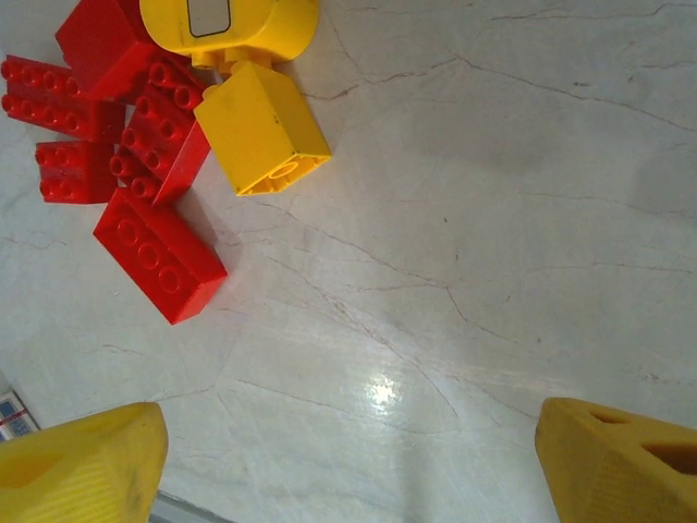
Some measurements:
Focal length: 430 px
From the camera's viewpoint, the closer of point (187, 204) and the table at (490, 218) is the table at (490, 218).
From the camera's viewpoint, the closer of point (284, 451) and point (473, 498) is point (473, 498).
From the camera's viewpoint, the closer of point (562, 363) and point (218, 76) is point (562, 363).
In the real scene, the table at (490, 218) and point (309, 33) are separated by 10.3 cm, point to point.
